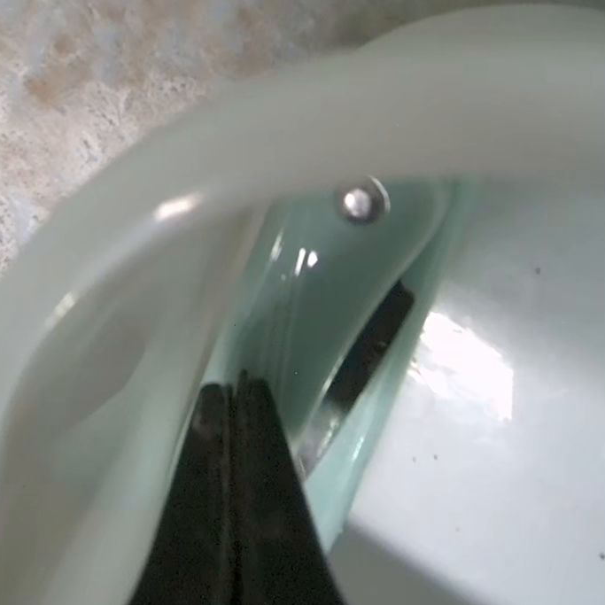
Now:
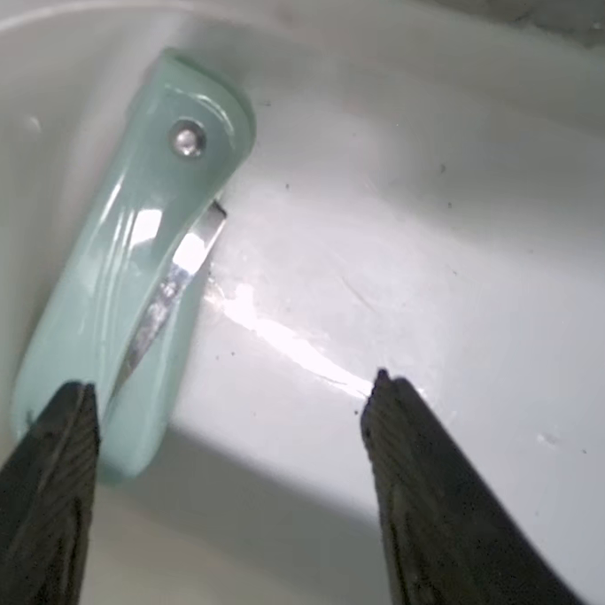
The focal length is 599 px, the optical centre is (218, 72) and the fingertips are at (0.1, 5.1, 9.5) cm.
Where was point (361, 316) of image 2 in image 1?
out of view
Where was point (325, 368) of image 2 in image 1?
[563, 492]
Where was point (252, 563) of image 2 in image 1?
out of view
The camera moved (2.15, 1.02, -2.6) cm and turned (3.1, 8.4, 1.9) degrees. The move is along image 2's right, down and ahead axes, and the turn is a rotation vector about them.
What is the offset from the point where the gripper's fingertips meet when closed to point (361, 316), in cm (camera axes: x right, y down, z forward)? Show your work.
In image 1: out of view, so can't triangulate
Depth ≈ 12.6 cm
Right of the camera ≈ 3.0 cm
Down from the camera ≈ 4.8 cm
Offset = (right, down, depth) - fingertips = (3.0, 4.8, 12.6) - (0.1, 5.1, 9.5) = (2.9, -0.3, 3.1) cm
Is that point where the fingertips would close? no
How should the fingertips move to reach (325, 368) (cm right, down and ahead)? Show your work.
In image 1: (563, 492)
Lens distortion: small
Without the rotation = (563, 492) rotated by (-3.1, -8.4, -1.9) degrees = (478, 499)
Shift in x = 478 - 325 = 153 px
Pixels from centre = 478 - 218 = 260 px
Depth = (focal length · move right - pixels from centre · move ahead) / shift = (599 · 2.15 - 260 · (-2.6)) / 153 = (1287.85 - (-676)) / 153 = 1963.85 / 153 = 12.8 cm
Right of the camera ≈ 2.3 cm
Down from the camera ≈ 6.0 cm
Offset = (right, down, depth) - fingertips = (2.3, 6.0, 12.8) - (0.1, 5.1, 9.5) = (2.2, 0.9, 3.3) cm
Is that point where the fingertips would close? no
